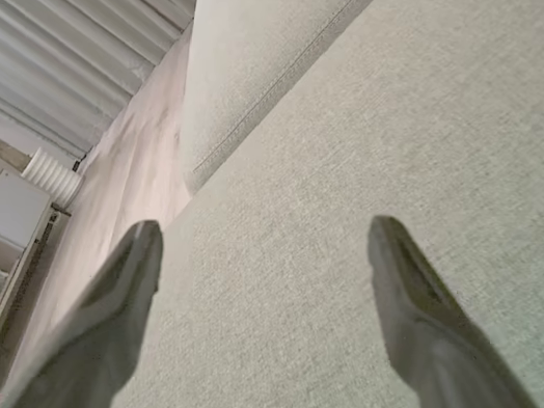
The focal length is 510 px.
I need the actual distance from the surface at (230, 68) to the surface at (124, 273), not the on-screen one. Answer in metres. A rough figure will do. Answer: 0.61 metres
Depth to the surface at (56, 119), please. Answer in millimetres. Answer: 3849 millimetres
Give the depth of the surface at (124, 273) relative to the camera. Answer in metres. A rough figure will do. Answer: 0.09 metres
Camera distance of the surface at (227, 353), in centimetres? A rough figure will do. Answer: 26 centimetres
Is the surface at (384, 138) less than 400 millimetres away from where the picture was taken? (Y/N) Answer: Y
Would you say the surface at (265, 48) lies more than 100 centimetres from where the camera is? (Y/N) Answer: N
